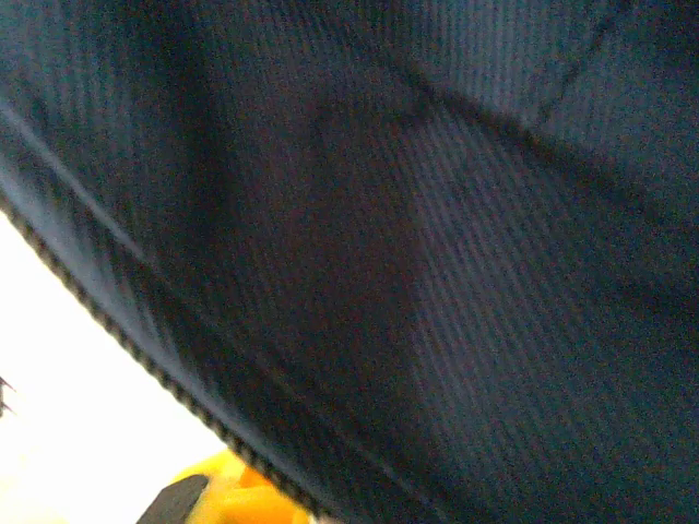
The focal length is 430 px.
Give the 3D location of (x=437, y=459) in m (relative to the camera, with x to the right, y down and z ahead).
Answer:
(0.014, 0.032, 0.069)

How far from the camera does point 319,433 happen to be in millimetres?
69

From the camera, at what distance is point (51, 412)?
0.803ft

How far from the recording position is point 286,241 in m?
0.076

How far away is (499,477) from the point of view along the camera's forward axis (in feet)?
0.209

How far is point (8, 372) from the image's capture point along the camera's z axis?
24.6cm

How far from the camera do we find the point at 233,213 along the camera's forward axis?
0.248ft

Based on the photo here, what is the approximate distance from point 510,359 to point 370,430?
0.026 m

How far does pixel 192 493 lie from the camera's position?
0.059 metres

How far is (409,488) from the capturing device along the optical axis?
6.0cm

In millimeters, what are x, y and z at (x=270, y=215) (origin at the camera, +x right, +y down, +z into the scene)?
(-15, -8, 76)

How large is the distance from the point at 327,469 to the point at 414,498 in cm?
1.4

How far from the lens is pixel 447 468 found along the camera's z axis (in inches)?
2.62

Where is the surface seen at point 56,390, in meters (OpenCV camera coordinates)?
(-0.159, 0.069, 0.226)
